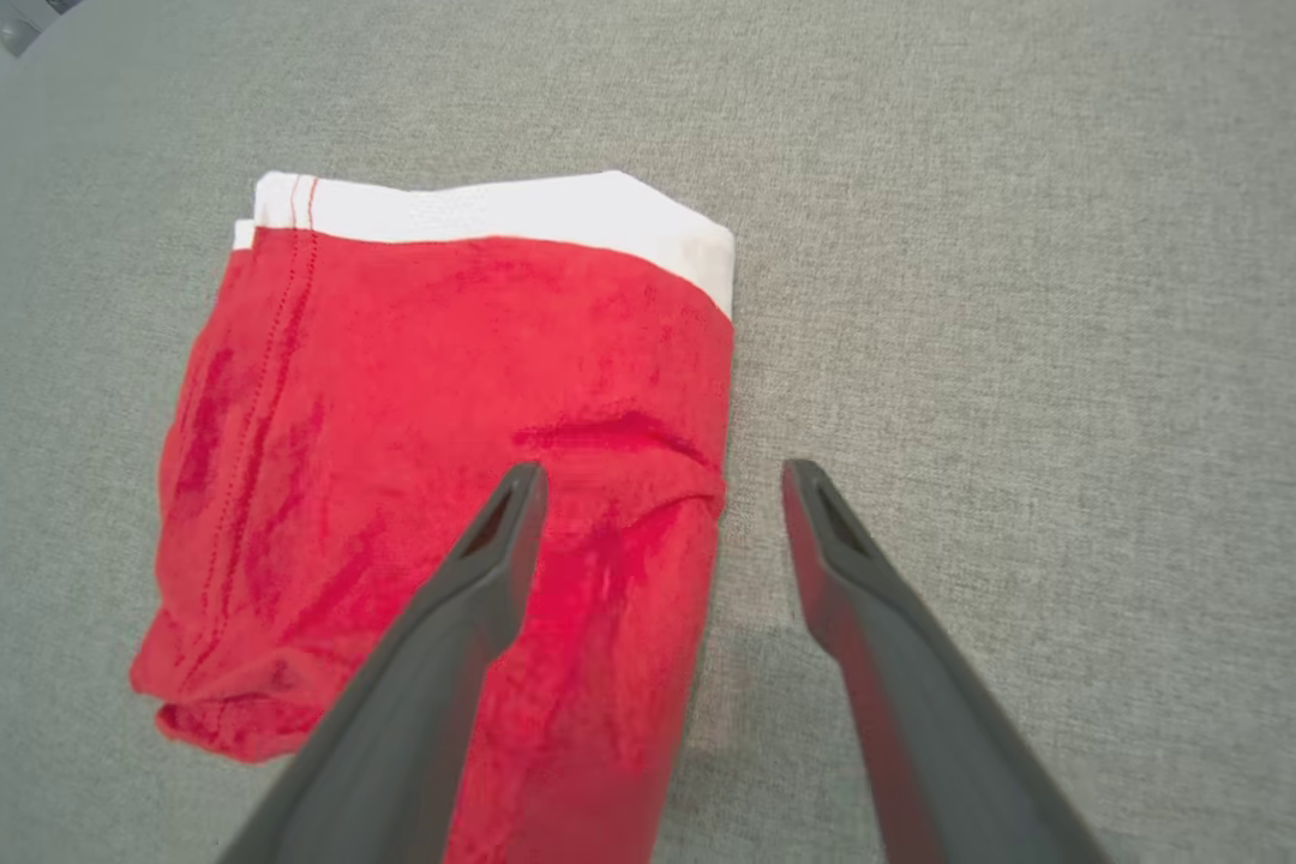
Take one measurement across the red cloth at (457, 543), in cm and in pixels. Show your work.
Actual span ≈ 15.2 cm
Edge pixels: (160, 498), (707, 582)
Span in pixels = sqrt((707 - 160)^2 + (582 - 498)^2) = 553 px
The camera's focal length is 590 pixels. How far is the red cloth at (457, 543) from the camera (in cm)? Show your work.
Distance = focal length * actual span / span in pixels = 590 * 15.2 / 553 = 16.2 cm
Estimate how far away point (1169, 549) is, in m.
0.144
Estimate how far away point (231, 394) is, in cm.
16.4
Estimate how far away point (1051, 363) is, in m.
0.161
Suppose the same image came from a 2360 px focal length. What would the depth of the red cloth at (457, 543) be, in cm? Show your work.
Distance = focal length * actual span / span in pixels = 2360 * 15.2 / 553 = 64.9 cm
